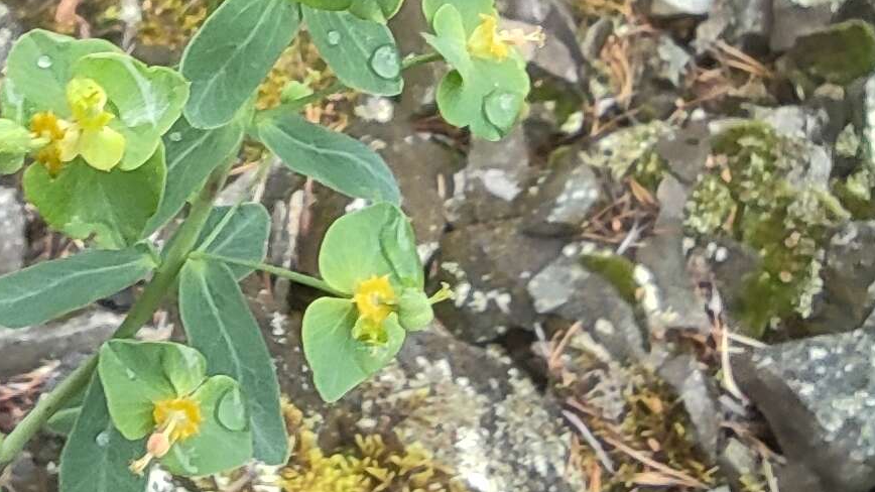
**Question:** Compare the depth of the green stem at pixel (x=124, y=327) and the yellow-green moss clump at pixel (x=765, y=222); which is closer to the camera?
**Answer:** green stem

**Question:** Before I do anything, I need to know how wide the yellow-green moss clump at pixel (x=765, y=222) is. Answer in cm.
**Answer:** 4.7

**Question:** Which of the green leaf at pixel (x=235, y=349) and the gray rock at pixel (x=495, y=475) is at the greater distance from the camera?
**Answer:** gray rock

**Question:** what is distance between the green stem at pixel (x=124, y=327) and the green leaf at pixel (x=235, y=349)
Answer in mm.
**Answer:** 18

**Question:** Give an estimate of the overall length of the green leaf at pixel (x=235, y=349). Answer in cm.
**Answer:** 3.4

